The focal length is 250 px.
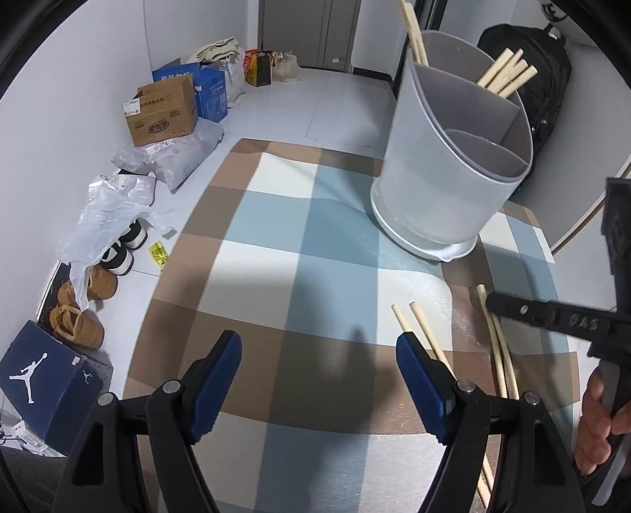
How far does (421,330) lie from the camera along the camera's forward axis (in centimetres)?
16.7

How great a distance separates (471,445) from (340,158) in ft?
0.934

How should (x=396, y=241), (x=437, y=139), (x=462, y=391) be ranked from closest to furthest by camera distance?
(x=462, y=391) < (x=437, y=139) < (x=396, y=241)

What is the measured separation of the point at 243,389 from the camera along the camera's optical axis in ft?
0.438

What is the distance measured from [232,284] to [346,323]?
8.5 cm

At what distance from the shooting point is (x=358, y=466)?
0.364 ft

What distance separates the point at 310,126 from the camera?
112.3 cm

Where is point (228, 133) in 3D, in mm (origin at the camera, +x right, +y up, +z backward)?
(-406, 587, -1036)

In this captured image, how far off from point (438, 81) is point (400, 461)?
255 millimetres

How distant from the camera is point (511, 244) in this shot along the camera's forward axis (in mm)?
233

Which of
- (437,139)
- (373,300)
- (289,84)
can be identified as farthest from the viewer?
(289,84)

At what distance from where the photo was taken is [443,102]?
14.1cm

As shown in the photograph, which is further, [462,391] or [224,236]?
[224,236]

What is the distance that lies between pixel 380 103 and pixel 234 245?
169.6cm

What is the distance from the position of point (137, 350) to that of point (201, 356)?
2.01 inches

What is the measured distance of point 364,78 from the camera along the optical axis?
180.1 cm

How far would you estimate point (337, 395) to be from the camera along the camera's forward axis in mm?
137

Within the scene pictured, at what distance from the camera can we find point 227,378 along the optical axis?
89 millimetres

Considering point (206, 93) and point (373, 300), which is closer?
point (373, 300)

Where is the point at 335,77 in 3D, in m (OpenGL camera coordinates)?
(0.164, 1.499, -1.710)

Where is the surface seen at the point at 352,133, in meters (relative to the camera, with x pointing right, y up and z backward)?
(0.180, 0.601, -1.118)

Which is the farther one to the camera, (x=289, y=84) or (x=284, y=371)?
(x=289, y=84)

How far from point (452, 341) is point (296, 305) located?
12.2 cm
